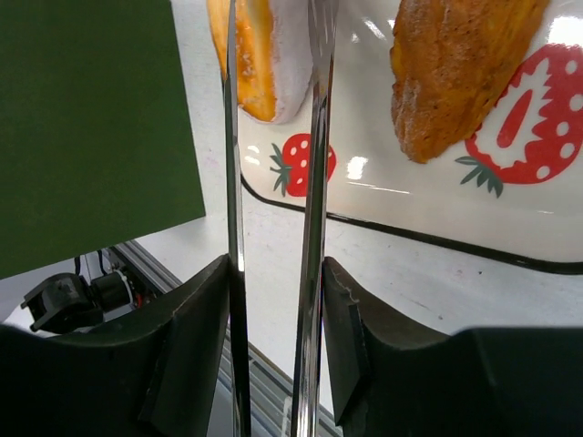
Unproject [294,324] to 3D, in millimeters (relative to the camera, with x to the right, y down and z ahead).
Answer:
(3, 92, 326)

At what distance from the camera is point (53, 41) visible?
0.843 feet

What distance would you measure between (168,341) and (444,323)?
0.619ft

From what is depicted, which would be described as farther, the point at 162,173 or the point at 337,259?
the point at 162,173

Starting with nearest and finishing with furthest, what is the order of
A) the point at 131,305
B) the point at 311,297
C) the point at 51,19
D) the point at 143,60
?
the point at 311,297
the point at 51,19
the point at 143,60
the point at 131,305

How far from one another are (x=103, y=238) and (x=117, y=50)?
15.8cm

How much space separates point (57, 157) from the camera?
27.2 centimetres

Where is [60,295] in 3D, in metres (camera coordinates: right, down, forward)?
(-0.347, 0.107, 0.530)

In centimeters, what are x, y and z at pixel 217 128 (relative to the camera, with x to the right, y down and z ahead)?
(-6.8, -8.7, 32.6)

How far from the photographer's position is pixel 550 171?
0.504 ft

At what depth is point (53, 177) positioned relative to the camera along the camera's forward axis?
0.273 meters

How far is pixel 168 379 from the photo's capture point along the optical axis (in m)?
0.072

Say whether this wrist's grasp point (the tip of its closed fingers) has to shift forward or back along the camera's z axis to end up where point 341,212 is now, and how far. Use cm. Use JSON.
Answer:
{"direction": "forward", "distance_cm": 9.6}

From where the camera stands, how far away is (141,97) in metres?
0.311

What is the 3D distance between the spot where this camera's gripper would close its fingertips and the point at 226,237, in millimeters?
226

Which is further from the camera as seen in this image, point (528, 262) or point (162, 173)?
point (162, 173)

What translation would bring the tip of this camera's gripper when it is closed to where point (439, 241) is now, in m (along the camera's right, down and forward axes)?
(0.089, -0.007, 0.051)

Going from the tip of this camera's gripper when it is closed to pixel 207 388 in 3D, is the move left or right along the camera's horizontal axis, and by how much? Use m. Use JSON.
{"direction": "left", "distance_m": 0.019}

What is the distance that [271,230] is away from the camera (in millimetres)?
313

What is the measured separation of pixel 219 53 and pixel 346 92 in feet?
0.276

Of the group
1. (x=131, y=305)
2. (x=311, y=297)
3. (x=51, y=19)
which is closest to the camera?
(x=311, y=297)

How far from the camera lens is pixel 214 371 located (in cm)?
11.7

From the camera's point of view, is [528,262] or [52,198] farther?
[52,198]

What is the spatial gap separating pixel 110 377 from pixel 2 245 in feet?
0.919

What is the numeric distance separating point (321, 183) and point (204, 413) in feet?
0.289

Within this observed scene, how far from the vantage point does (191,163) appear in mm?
360

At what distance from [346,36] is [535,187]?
13.0cm
